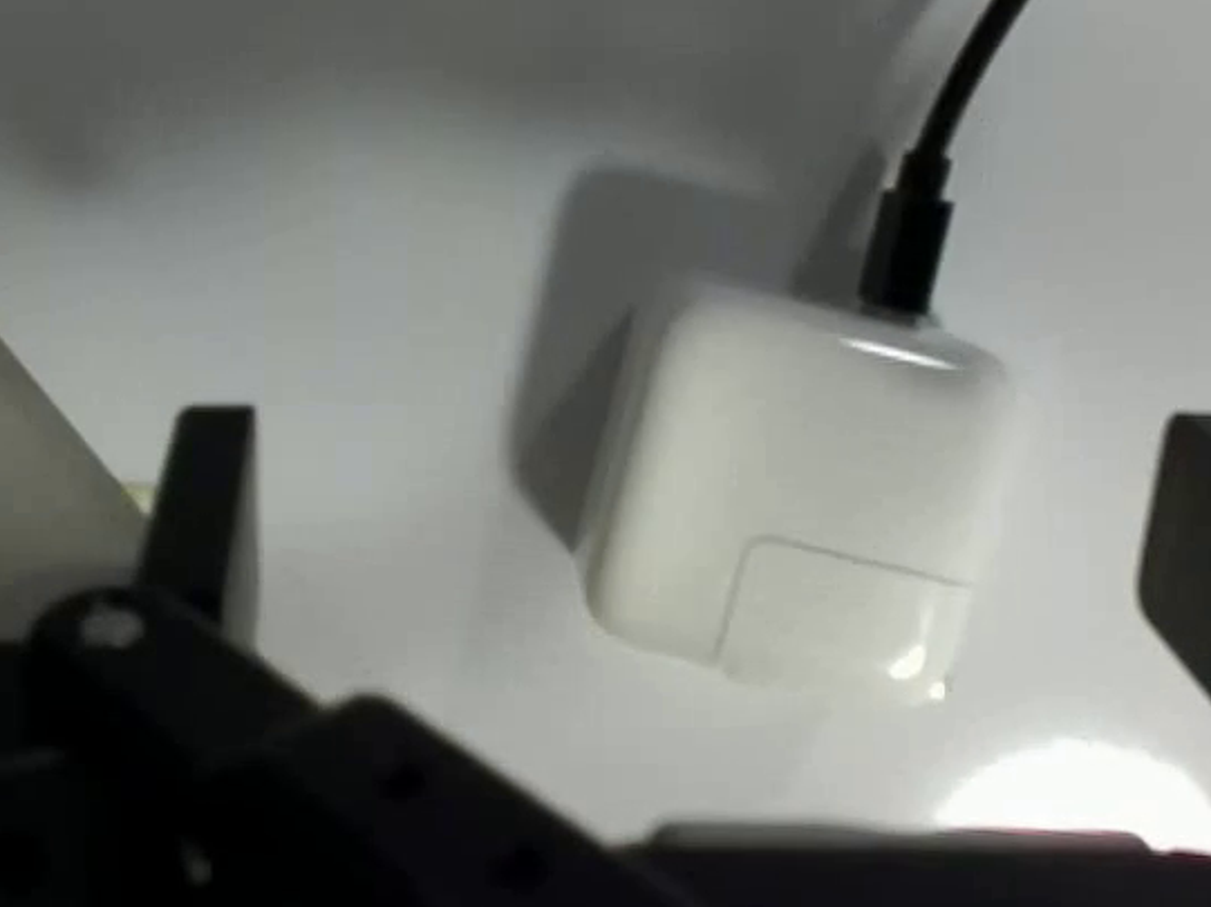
What's the z-distance of the white plug block at 800,466 from the camera? Answer in m. Reply in plain English. -> The white plug block at 800,466 lies at roughly 0.196 m from the camera.
What's the minimum gripper opening that fits around the white plug block at 800,466? Answer in m. Reply in plain English. -> The physical width of the white plug block at 800,466 comes out to 0.047 m.
